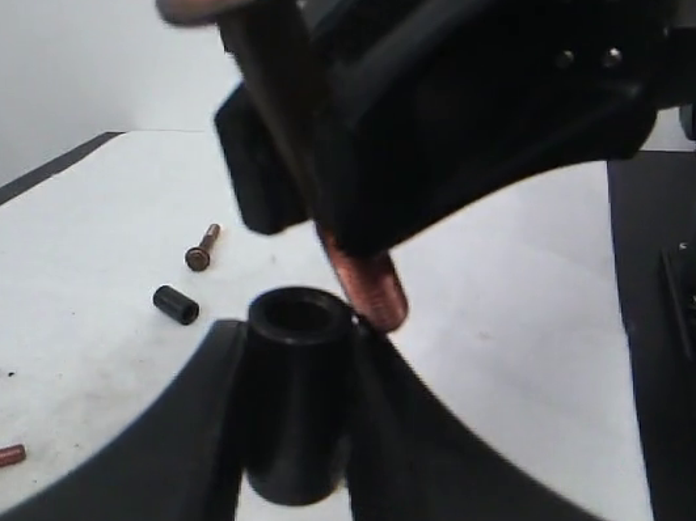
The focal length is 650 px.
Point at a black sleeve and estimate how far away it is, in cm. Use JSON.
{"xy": [295, 368], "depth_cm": 10.2}
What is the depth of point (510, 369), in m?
0.374
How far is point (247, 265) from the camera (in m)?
0.519
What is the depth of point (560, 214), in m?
0.541
